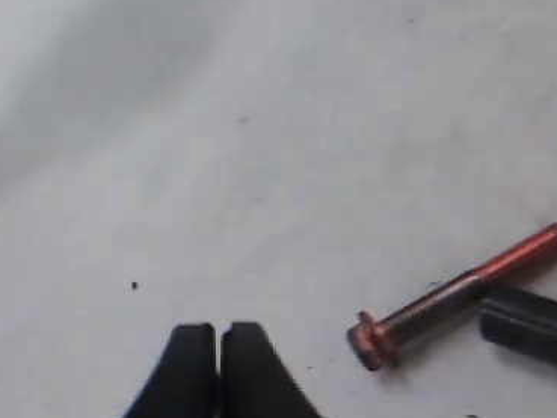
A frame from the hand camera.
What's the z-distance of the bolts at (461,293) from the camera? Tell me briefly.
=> Close to 22.8 cm.
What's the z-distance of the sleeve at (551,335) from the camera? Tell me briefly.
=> Close to 20.6 cm.
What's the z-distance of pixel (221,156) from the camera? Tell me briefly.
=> Close to 31.0 cm.
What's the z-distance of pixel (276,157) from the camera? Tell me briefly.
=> Close to 29.5 cm.
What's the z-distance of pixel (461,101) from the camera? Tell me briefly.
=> Close to 26.3 cm.
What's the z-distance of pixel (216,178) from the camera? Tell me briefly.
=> Close to 30.6 cm.
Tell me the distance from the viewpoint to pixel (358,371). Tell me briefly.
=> About 24.2 cm from the camera.
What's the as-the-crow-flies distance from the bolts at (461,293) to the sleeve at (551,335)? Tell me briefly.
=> Somewhere around 3.0 cm.
